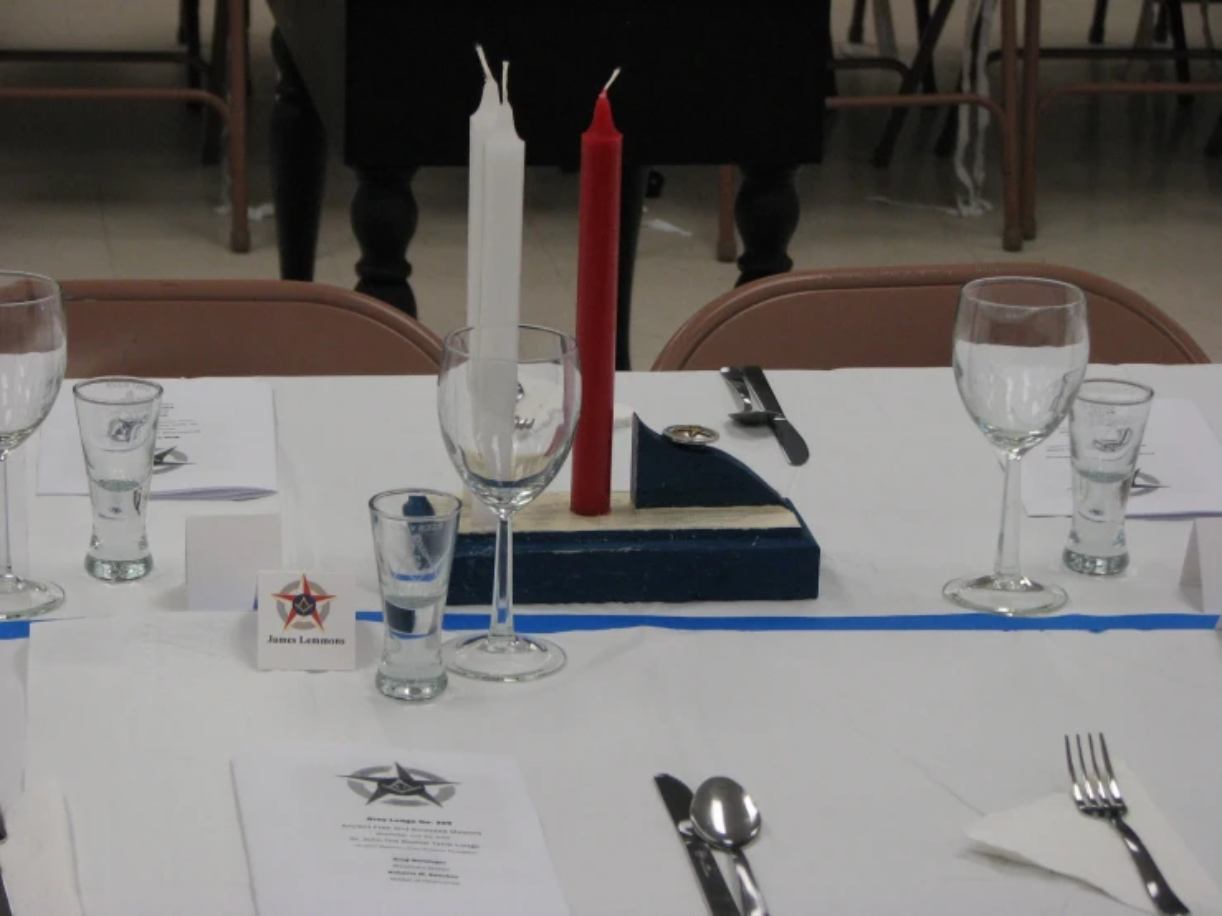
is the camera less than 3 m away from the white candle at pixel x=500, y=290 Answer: yes
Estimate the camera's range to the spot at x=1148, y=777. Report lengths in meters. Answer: 1.384 m
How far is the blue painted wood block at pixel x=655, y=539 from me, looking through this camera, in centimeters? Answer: 156.5 cm
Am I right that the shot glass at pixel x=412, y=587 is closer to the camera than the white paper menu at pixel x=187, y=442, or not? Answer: yes
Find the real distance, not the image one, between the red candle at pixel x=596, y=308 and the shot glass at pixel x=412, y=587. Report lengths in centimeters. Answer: 22.0 cm
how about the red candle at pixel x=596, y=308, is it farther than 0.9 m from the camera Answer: yes
